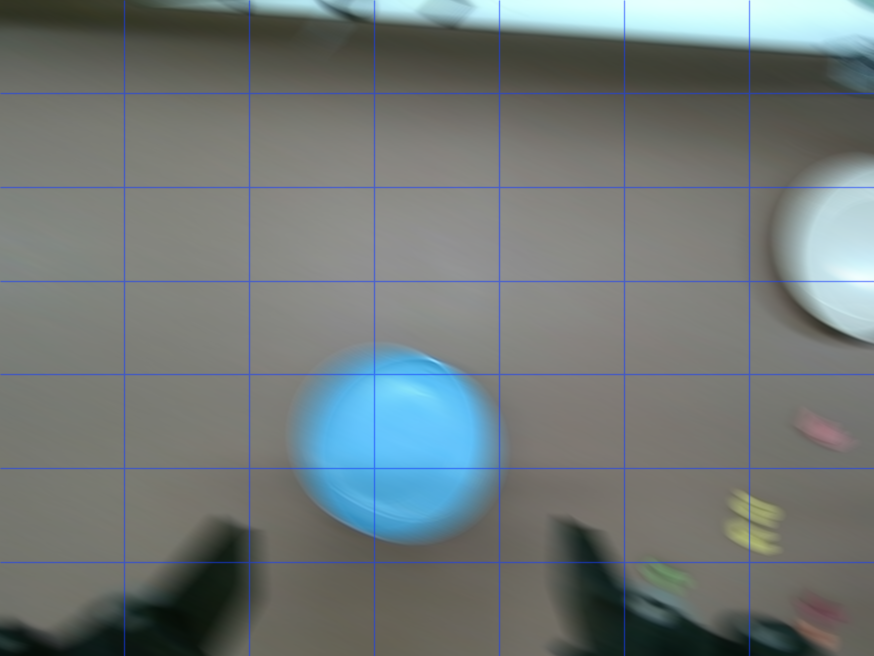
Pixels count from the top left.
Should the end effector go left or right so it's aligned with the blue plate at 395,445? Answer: left
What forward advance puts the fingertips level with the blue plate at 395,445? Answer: 40.4 cm
